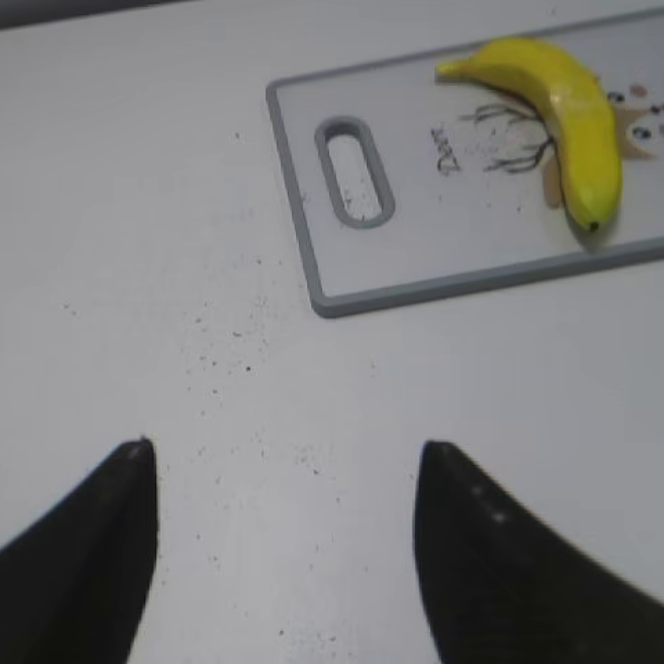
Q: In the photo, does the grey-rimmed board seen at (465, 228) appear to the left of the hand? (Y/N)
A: N
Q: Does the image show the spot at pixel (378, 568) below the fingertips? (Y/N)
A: Y
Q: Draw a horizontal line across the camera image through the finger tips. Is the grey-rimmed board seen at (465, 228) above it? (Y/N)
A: Y
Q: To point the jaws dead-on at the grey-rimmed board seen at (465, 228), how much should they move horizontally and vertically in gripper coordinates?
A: right 0.116 m; down 0.028 m
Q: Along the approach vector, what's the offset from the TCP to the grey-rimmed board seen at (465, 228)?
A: 0.319 m
